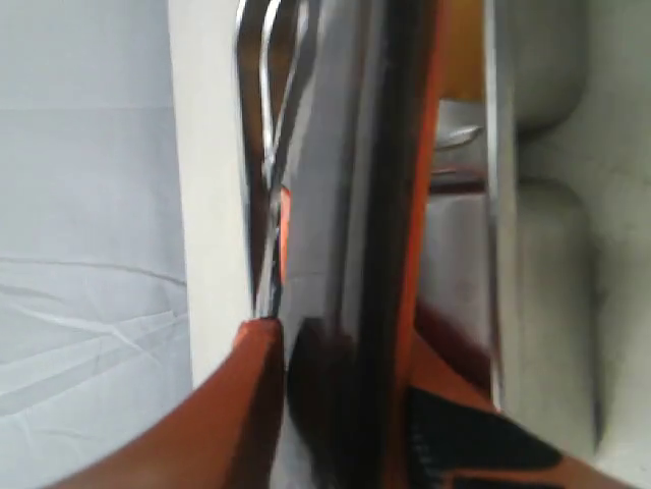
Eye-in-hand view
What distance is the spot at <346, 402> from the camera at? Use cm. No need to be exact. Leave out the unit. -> 8
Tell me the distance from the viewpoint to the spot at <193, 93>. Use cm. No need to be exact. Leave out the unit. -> 48
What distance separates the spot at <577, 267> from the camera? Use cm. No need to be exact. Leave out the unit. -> 16
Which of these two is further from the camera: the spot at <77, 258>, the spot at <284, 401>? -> spot at <77, 258>
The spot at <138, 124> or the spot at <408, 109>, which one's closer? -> spot at <408, 109>
